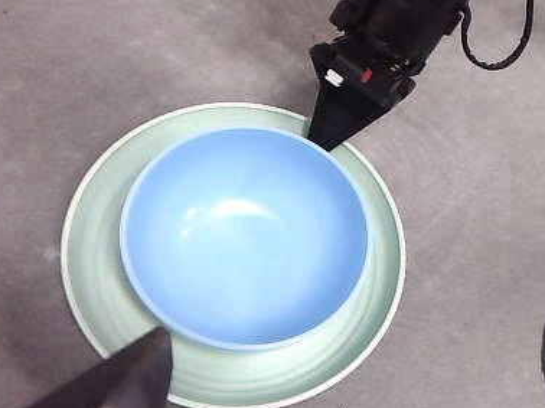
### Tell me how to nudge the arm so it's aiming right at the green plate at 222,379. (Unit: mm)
Left by 74 millimetres and down by 150 millimetres.

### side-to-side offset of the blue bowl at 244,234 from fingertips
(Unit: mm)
Left by 75 millimetres.

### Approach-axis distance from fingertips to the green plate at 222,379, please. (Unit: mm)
188 millimetres.

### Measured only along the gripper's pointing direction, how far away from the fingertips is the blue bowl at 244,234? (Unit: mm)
276 millimetres.

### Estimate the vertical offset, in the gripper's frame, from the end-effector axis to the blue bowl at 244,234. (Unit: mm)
Down by 105 millimetres.

